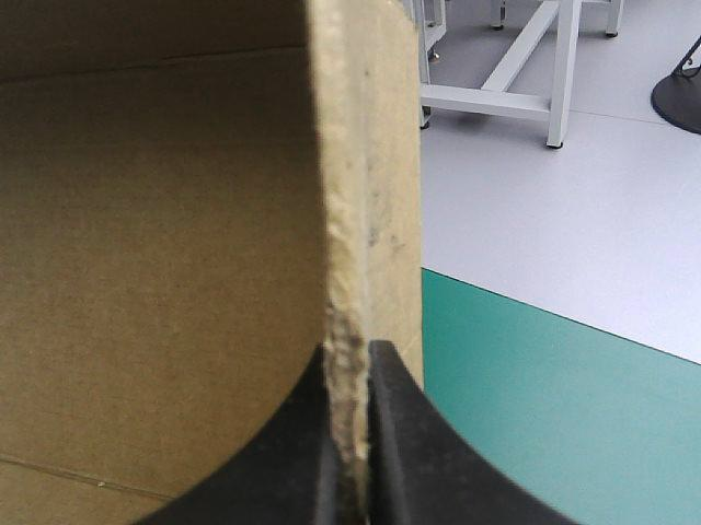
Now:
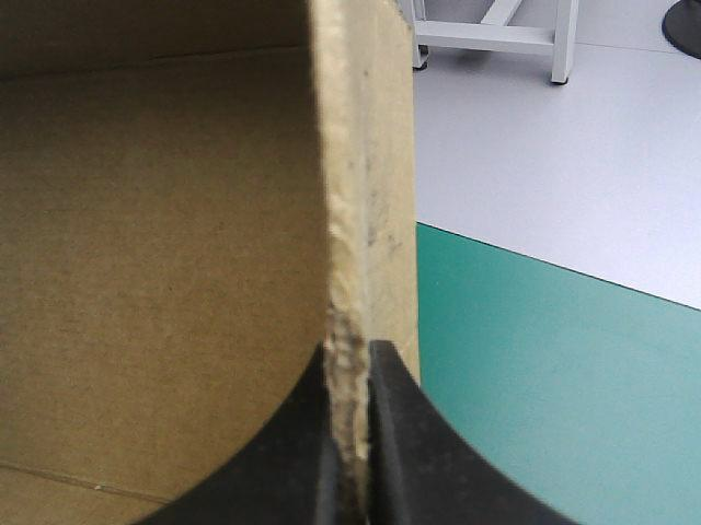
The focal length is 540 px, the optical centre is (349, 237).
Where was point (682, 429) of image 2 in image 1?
[668, 464]
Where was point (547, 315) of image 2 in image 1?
[545, 358]
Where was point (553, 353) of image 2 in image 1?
[551, 393]
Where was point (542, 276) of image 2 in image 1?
[541, 322]
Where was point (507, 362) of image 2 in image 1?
[509, 400]
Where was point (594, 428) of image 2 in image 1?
[588, 461]
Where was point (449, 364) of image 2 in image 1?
[456, 400]
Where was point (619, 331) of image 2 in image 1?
[610, 375]
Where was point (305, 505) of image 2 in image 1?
on the gripper
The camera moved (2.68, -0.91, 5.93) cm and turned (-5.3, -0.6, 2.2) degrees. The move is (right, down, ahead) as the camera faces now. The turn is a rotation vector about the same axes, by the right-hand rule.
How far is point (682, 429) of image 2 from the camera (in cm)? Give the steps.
Match in image 1: (668, 464)
Lens distortion: small
Corrected for the turn = (668, 464) rotated by (5.3, 0.6, -2.2) degrees = (672, 396)
Shift in y = 396 − 429 = -33 px
Pixels from centre = 396 − 237 = 159 px
Depth = (focal length × move down − pixels from centre × move ahead) ÷ shift = (540 × (-0.91) − 159 × 5.93) ÷ (-33) = (-491.4 − 942.87) ÷ (-33) = -1434.27 ÷ (-33) = 43.5 cm
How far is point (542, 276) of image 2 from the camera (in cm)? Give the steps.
Match in image 1: (541, 322)
Lens distortion: small
Corrected for the turn = (541, 322) rotated by (5.3, 0.6, -2.2) degrees = (548, 264)
Shift in y = 264 − 276 = -12 px
Pixels from centre = 264 − 237 = 27 px
Depth = (focal length × move down − pixels from centre × move ahead) ÷ shift = (540 × (-0.91) − 27 × 5.93) ÷ (-12) = (-491.4 − 160.11) ÷ (-12) = -651.51 ÷ (-12) = 54.3 cm
